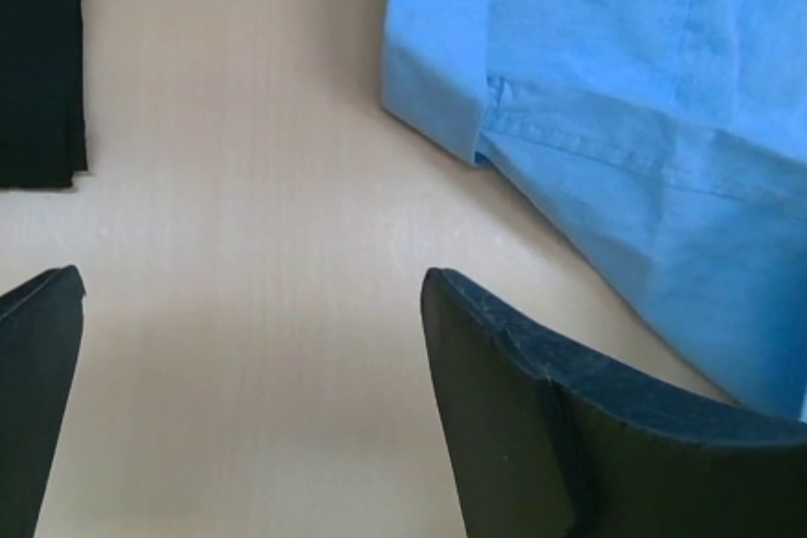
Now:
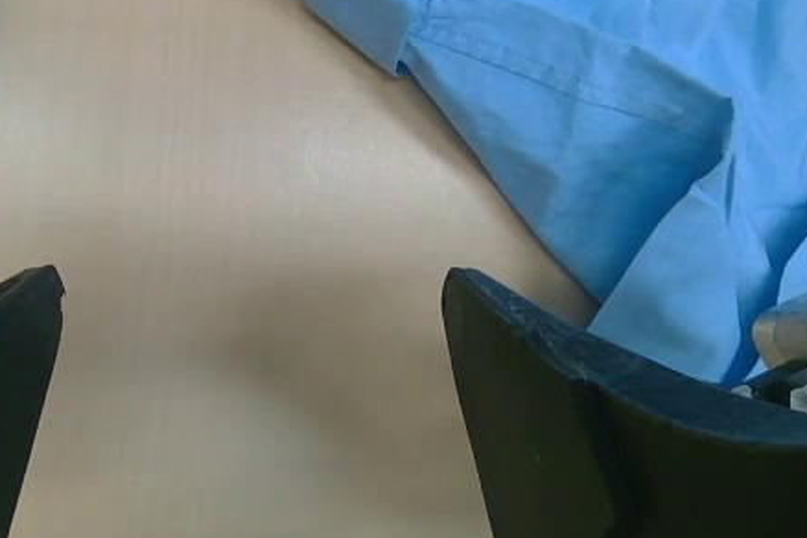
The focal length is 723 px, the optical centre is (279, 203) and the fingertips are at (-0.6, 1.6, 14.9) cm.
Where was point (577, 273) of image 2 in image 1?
[691, 357]
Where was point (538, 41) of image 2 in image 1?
[615, 128]
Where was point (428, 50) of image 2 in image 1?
[503, 142]
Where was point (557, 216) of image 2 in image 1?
[659, 299]
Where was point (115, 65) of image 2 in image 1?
[207, 173]
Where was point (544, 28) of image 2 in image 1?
[619, 115]
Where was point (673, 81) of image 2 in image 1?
[772, 163]
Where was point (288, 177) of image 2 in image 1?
[376, 268]
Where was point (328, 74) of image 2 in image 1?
[411, 169]
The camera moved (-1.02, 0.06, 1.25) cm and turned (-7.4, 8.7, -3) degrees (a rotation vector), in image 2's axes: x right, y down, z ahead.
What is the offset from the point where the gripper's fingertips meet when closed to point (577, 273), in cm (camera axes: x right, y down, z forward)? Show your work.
Match in image 1: (691, 357)
Lens distortion: small
With the camera's turn undone = (691, 357) rotated by (7.4, -8.7, 3) degrees = (545, 271)
Disparity in x = 545 - 577 = -32 px
Pixels from centre = 545 - 279 = 266 px
Depth = (focal length × move right - pixels from centre × move ahead) / disparity = (723 × (-1.02) - 266 × 1.25) / (-32) = (-737.46 - 332.5) / (-32) = -1069.96 / (-32) = 33.4 cm
Right of the camera = (x - centre x) × depth / focal length = (577 - 279) × 33.4 / 723 = 13.8 cm
Down from the camera = (y - centre y) × depth / focal length = (273 - 203) × 33.4 / 723 = 3.2 cm
Offset = (right, down, depth) - fingertips = (13.8, 3.2, 33.4) - (-0.6, 1.6, 14.9) = (14.4, 1.6, 18.5) cm
Between the fingers? no
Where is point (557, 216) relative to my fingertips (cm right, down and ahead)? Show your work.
Match in image 1: (659, 299)
Lens distortion: small
With the camera's turn undone = (659, 299) rotated by (7.4, -8.7, 3) degrees = (523, 217)
Disparity in x = 523 - 557 = -34 px
Pixels from centre = 523 - 279 = 244 px
Depth = (focal length × move right - pixels from centre × move ahead) / disparity = (723 × (-1.02) - 244 × 1.25) / (-34) = (-737.46 - 305) / (-34) = -1042.46 / (-34) = 30.7 cm
Right of the camera = (x - centre x) × depth / focal length = (557 - 279) × 30.7 / 723 = 11.8 cm
Down from the camera = (y - centre y) × depth / focal length = (216 - 203) × 30.7 / 723 = 0.6 cm
Offset = (right, down, depth) - fingertips = (11.8, 0.6, 30.7) - (-0.6, 1.6, 14.9) = (12.4, -1.0, 15.8) cm
Between the fingers? no
